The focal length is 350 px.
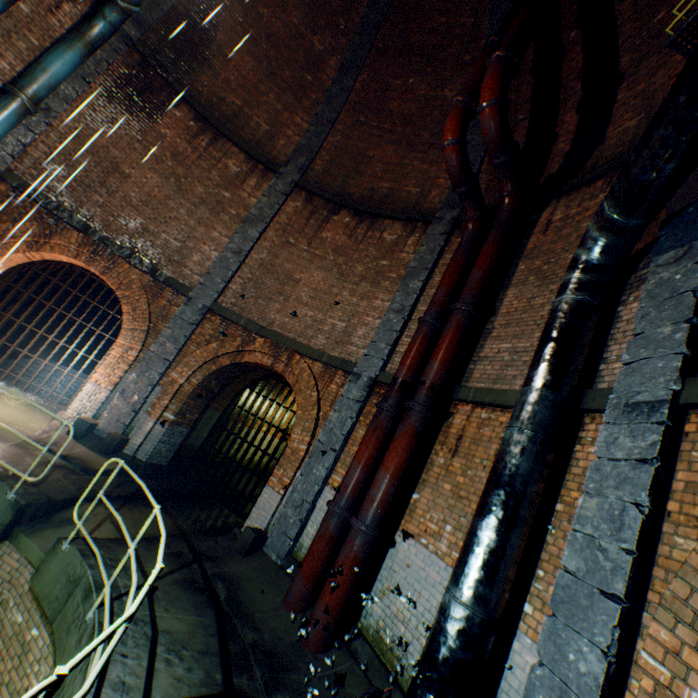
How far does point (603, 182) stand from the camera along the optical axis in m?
6.58

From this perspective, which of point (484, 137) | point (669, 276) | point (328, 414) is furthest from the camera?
point (328, 414)

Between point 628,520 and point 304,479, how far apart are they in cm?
579

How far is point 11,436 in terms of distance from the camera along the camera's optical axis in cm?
738

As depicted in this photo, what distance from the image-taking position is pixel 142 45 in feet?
31.4

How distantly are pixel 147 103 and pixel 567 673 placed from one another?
1409 cm

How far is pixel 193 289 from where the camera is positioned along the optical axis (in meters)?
9.99

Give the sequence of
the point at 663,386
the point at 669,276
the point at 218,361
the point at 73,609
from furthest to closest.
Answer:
the point at 218,361 → the point at 73,609 → the point at 669,276 → the point at 663,386

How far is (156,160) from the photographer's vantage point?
33.1ft

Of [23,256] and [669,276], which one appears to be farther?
[23,256]

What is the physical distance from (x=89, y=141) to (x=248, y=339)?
659 cm

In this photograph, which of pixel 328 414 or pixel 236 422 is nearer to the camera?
pixel 328 414

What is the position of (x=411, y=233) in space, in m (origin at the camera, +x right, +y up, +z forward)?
(1.82, 3.33, 10.11)

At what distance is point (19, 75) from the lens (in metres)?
8.09

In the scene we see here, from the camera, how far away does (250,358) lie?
9.74 meters

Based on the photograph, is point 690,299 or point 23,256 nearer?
point 690,299

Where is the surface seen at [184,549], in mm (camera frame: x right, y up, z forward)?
(-3092, -3770, 6574)

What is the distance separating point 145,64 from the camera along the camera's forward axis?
9.77 metres

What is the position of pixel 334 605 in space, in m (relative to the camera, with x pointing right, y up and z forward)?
(-0.22, -3.81, 5.18)

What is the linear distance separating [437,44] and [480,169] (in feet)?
15.0

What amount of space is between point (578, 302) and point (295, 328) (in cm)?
694

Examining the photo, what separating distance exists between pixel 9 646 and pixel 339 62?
51.7 feet

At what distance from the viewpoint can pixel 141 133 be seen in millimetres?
9859
